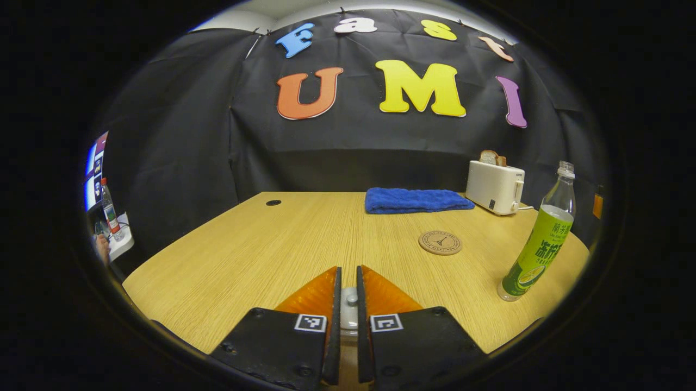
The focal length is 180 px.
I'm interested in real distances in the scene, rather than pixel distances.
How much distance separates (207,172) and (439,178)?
0.96 m

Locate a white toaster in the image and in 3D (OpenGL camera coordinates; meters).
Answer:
[495, 187], at (0.405, 0.041, -0.346)

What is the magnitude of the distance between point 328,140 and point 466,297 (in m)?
0.63

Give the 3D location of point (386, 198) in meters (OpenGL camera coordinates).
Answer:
(0.106, 0.006, -0.458)

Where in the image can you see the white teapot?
(348, 310)

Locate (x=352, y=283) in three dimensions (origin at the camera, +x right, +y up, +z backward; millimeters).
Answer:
(6, -124, -204)

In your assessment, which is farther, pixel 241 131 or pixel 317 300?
pixel 241 131

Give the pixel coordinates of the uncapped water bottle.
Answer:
[535,244]

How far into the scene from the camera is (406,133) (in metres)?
0.53

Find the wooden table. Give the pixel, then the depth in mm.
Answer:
[261,244], 299 mm

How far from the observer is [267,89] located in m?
0.58

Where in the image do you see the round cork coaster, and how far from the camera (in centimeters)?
(440,243), 27.9 centimeters

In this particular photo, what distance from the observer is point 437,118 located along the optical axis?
489 mm

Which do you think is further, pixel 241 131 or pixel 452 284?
pixel 241 131

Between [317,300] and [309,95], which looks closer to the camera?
[317,300]

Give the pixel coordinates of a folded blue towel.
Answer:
(416, 200)

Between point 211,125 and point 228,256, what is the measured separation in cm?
72.5

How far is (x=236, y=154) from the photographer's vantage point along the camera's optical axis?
667 mm

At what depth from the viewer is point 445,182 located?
1.811ft

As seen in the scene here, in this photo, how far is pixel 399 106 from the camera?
1.679 ft

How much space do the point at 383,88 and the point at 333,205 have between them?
51.5 centimetres

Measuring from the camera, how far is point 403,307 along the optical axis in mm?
81

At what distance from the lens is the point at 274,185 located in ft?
2.31
